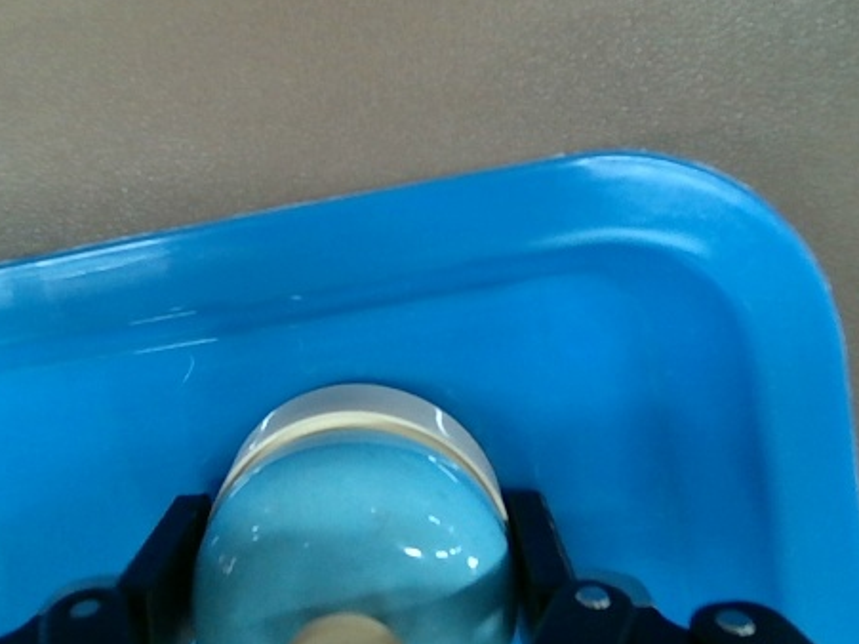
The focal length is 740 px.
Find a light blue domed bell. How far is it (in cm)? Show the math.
Position in the image: (357, 557)
Edges: (200, 545), (509, 545)
Apparent size = 509 - 200 = 309 px
Real size ≈ 5.3 cm
Depth = focal length * real size / apparent size = 740 * 5.3 / 309 = 12.7 cm
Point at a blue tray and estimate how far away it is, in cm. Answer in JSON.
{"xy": [690, 364], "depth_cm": 13.5}
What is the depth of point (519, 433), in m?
0.148
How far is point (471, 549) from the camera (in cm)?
12.1
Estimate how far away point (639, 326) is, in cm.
14.2
